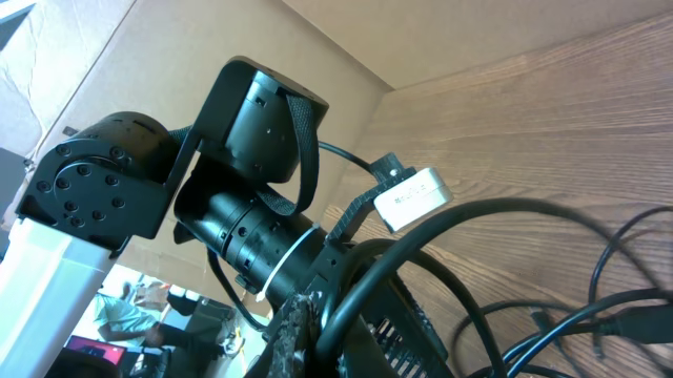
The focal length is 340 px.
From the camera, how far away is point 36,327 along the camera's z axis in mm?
220

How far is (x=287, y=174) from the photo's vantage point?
219 millimetres

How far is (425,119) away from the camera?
2.549 feet

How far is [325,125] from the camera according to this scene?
992 mm

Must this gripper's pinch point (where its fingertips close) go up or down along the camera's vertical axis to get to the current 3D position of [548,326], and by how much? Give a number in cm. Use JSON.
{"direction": "down", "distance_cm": 11.7}

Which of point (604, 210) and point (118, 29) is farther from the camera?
point (118, 29)

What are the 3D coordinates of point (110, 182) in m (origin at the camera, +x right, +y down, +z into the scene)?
(-0.122, -0.003, 0.185)

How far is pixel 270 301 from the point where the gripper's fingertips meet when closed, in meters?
0.13

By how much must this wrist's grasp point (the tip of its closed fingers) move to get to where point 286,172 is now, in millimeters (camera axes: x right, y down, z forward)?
(-30, -44, 122)

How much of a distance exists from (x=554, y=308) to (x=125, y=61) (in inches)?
37.80

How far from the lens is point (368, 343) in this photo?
0.219 feet

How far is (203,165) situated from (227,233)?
0.164 feet

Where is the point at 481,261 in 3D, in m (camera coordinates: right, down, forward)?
(0.207, 0.105, 0.478)

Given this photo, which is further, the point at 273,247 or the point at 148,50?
the point at 148,50

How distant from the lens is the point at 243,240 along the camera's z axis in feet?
0.69

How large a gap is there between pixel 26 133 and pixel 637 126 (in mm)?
1092

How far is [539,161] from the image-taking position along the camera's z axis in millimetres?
472

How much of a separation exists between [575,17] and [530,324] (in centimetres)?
43.3

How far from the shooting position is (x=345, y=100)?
1.01 m

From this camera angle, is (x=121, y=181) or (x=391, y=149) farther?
(x=391, y=149)

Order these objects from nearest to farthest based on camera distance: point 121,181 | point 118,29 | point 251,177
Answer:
point 121,181
point 251,177
point 118,29

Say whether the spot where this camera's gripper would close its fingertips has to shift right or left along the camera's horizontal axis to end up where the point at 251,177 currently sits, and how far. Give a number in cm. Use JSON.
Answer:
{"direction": "left", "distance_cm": 5.1}

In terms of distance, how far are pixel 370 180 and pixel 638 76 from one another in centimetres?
53.9

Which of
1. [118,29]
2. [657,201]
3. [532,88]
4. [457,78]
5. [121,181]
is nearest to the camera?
[121,181]

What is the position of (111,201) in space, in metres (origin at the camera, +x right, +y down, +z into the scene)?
(-0.125, 0.008, 0.190)

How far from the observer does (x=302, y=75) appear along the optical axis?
95.6 cm

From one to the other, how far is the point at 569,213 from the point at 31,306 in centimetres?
51.3
